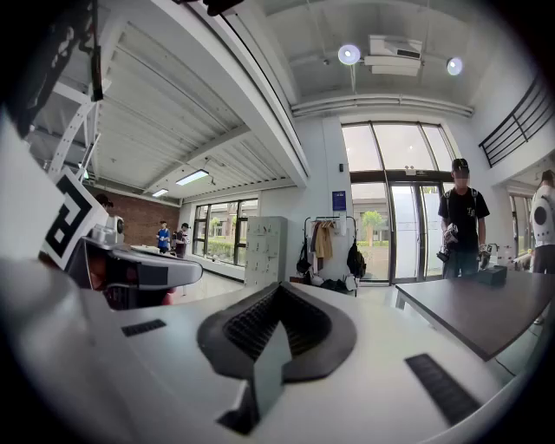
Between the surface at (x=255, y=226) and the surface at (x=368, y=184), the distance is 287 cm.
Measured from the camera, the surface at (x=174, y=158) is 219 cm away.
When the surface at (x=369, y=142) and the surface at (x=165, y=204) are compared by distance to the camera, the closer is the surface at (x=369, y=142).
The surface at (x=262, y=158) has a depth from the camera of 241 cm.
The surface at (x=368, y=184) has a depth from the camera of 273 cm.
